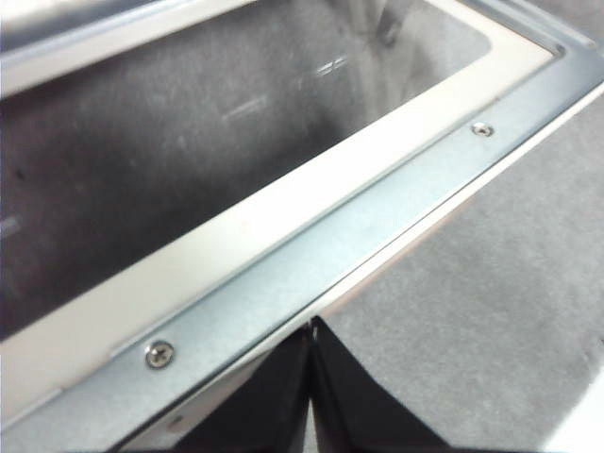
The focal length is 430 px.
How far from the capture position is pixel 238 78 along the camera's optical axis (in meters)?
0.226

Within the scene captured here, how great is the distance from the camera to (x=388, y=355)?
224mm

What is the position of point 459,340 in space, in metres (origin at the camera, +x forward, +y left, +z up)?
(0.238, -0.083, -0.063)

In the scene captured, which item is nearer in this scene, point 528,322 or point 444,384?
point 444,384

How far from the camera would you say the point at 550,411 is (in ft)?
0.797

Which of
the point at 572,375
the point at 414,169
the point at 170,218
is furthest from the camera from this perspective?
the point at 572,375

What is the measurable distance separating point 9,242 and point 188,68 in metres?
0.114

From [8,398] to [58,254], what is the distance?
105mm

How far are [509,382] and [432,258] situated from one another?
80mm

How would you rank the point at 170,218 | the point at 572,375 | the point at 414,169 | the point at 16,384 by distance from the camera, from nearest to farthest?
the point at 16,384, the point at 414,169, the point at 170,218, the point at 572,375

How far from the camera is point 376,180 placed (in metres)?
0.127

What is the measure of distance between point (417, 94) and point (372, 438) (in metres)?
0.166

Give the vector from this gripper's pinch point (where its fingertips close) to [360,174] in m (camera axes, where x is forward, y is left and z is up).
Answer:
(0.006, -0.015, 0.046)

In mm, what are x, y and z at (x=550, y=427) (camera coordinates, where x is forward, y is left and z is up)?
(240, -135, -112)

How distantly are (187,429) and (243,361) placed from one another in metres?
0.021

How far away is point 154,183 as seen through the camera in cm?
20.8

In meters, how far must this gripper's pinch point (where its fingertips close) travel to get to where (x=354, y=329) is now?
0.104

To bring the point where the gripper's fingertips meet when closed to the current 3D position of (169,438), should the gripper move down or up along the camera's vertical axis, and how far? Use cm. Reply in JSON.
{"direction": "down", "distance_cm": 1.9}

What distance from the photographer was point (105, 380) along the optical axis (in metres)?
0.097

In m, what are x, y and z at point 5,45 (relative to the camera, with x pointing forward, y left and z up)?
(0.186, 0.132, 0.079)

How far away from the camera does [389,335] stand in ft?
0.744

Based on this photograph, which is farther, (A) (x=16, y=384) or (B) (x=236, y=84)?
(B) (x=236, y=84)

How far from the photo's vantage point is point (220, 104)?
221mm

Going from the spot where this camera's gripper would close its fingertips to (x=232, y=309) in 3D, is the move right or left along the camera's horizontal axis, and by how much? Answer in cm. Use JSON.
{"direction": "left", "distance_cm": 2.0}

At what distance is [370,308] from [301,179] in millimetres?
120

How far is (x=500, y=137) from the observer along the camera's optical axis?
13.5 cm

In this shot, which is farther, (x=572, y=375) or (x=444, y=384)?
(x=572, y=375)
